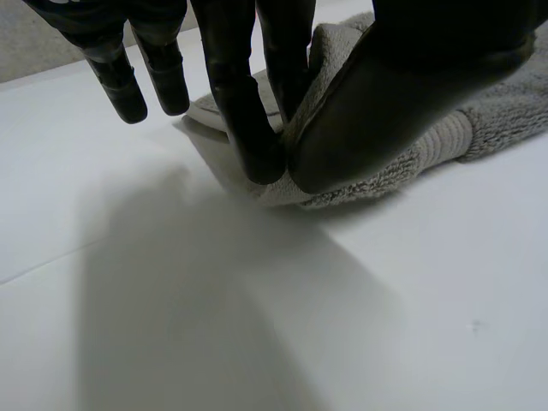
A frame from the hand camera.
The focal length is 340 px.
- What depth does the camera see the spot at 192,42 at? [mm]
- About 550 mm.
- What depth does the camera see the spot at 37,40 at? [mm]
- About 527 mm.
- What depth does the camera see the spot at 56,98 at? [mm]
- About 425 mm.
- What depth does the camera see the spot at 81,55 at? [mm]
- About 559 mm.
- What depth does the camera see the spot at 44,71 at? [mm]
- About 544 mm.
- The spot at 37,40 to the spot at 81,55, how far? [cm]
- About 6.1 cm.
